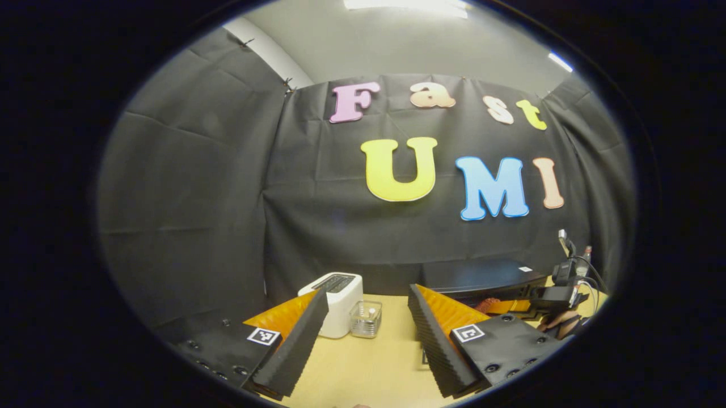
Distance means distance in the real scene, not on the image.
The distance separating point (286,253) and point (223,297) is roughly 39.5 cm.
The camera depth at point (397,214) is 74.0 cm.
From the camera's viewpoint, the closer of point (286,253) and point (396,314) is point (396,314).
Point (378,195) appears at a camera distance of 76.4 cm.
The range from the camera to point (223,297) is 47.0 cm.
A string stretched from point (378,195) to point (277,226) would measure 49.2 cm.
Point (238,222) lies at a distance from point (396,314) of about 73.7 cm.
